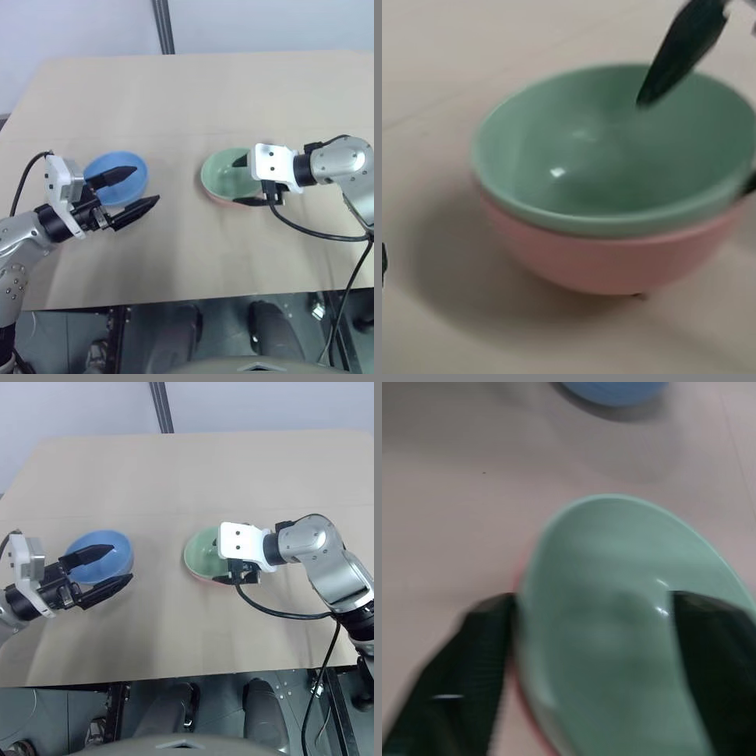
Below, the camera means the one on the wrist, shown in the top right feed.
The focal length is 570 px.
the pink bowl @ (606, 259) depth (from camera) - 0.24 metres
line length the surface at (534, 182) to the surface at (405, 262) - 0.08 metres
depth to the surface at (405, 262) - 0.28 metres
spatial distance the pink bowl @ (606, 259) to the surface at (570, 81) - 0.12 metres
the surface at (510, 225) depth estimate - 0.25 metres
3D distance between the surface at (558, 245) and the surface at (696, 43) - 0.10 metres
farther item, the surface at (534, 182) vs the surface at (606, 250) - the surface at (534, 182)
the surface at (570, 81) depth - 0.31 metres
